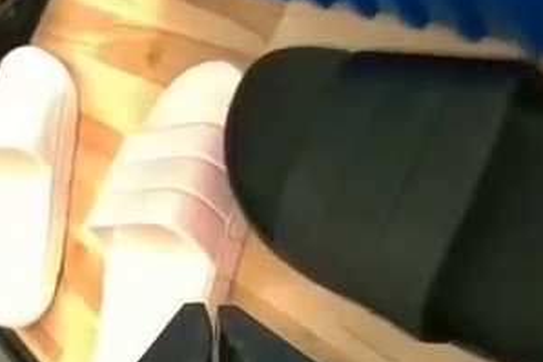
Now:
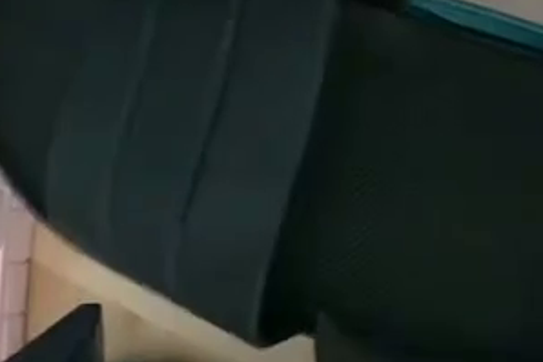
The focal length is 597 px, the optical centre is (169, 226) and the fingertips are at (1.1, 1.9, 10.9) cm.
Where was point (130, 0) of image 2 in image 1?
[354, 95]
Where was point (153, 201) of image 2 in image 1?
[355, 231]
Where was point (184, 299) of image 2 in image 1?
[366, 302]
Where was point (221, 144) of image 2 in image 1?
[409, 198]
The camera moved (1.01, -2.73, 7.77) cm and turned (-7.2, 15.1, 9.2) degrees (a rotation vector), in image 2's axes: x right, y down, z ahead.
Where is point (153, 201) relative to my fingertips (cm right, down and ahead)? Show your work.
Match in image 1: (355, 231)
Lens distortion: small
Without the rotation = (355, 231) rotated by (7.2, -15.1, -9.2) degrees = (186, 141)
Shift in y = 141 - 201 = -60 px
Pixels from centre = 141 - 226 = -85 px
Depth = (focal length * move down - pixels from centre * move ahead) / shift = (597 * (-2.73) - (-85) * 7.77) / (-60) = (-1629.81 - (-660.45)) / (-60) = -969.36 / (-60) = 16.2 cm
Right of the camera = (x - centre x) * depth / focal length = (153 - 169) * 16.2 / 597 = -0.4 cm
Down from the camera = (y - centre y) * depth / focal length = (201 - 226) * 16.2 / 597 = -0.7 cm
From the fingertips = (right, down, depth) - fingertips = (-0.4, -0.7, 16.2) - (1.1, 1.9, 10.9) = (-1.5, -2.6, 5.3) cm
Is that point where the fingertips would close? no
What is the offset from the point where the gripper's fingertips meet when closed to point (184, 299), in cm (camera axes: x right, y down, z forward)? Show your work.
Match in image 1: (366, 302)
Lens distortion: small
Without the rotation = (366, 302) rotated by (7.2, -15.1, -9.2) degrees = (205, 206)
Shift in y = 206 - 299 = -93 px
Pixels from centre = 206 - 226 = -20 px
Depth = (focal length * move down - pixels from centre * move ahead) / shift = (597 * (-2.73) - (-20) * 7.77) / (-93) = (-1629.81 - (-155.4)) / (-93) = -1474.41 / (-93) = 15.9 cm
Right of the camera = (x - centre x) * depth / focal length = (184 - 169) * 15.9 / 597 = 0.4 cm
Down from the camera = (y - centre y) * depth / focal length = (299 - 226) * 15.9 / 597 = 1.9 cm
From the fingertips = (right, down, depth) - fingertips = (0.4, 1.9, 15.9) - (1.1, 1.9, 10.9) = (-0.7, 0.0, 5.0) cm
Is that point where the fingertips would close? no
